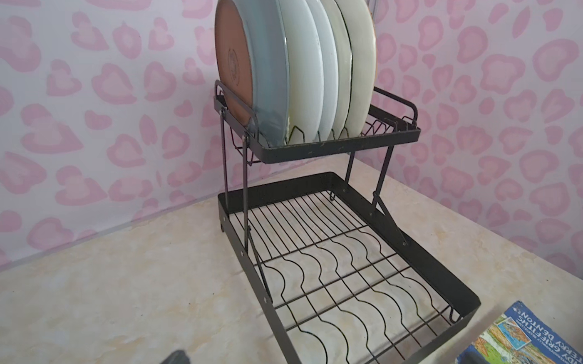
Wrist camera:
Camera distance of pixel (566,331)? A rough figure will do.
0.41 m.
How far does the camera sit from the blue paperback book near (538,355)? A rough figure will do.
0.35 m.
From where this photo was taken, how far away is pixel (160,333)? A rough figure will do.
0.40 m.
